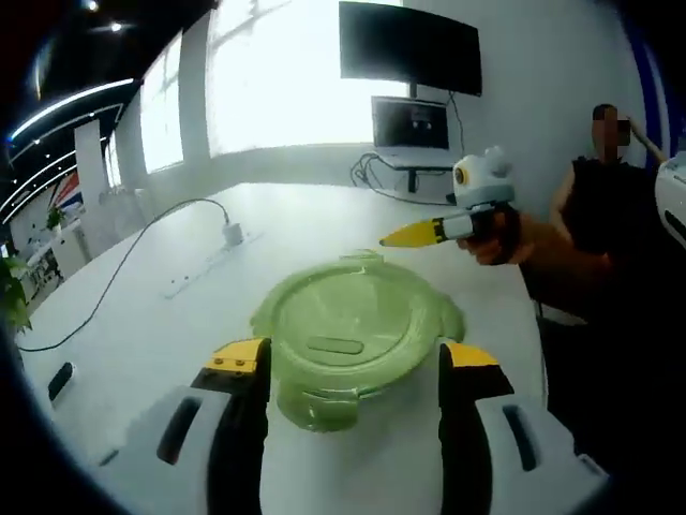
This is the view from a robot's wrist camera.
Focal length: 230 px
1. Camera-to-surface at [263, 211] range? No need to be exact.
67 cm
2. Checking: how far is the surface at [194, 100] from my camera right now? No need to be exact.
158 cm
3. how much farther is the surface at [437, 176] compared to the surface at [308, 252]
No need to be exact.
63 cm
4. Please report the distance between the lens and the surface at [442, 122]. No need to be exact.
86 cm
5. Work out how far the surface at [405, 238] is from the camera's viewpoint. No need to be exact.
23 cm
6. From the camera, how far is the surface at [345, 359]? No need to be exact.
15 cm
